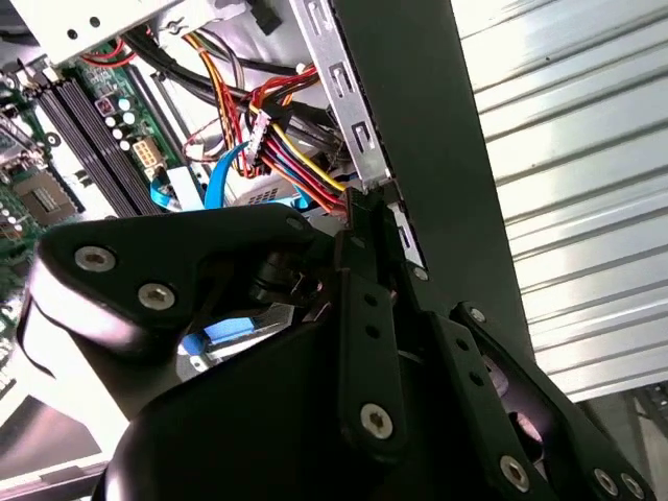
Depth estimate for the surface at column 599, row 48, please. Tell me briefly. Looks like 29.5 cm.
How far does the surface at column 372, row 80 lie from the point of view of this shot? Tell me briefly. Approximately 14.4 cm.
Can you tell how far the surface at column 461, row 144 is from the camera? Tell me briefly. Roughly 15.4 cm from the viewpoint.
camera to the surface at column 187, row 321 distance pls
Answer in a sentence. The surface at column 187, row 321 sits about 7.1 cm away.
camera to the surface at column 320, row 54 distance pls
Tell me briefly. Approximately 14.5 cm.
